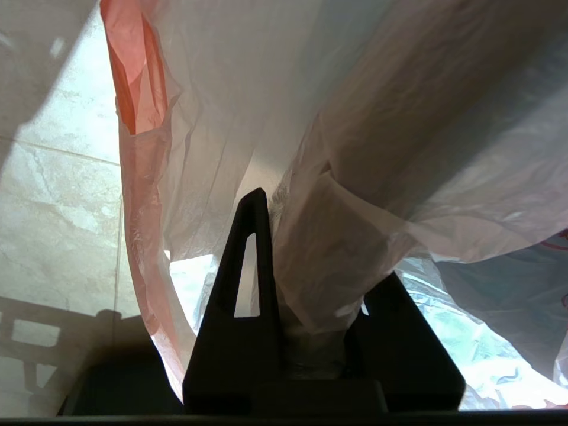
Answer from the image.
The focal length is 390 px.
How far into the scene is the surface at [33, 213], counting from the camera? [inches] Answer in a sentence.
Looking through the camera, the surface at [33, 213] is about 16.2 inches away.
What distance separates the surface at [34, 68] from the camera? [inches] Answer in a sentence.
Measured from the camera, the surface at [34, 68] is 12.1 inches away.
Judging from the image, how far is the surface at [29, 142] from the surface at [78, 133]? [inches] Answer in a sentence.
The vector from the surface at [29, 142] to the surface at [78, 133] has a length of 2.1 inches.
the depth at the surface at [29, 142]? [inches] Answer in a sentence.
The z-distance from the camera to the surface at [29, 142] is 13.9 inches.
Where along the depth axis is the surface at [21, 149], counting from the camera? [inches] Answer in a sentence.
The surface at [21, 149] has a depth from the camera of 14.1 inches.
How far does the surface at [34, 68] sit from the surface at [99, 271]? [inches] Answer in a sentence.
Measured in 3D, the distance from the surface at [99, 271] to the surface at [34, 68] is 9.9 inches.
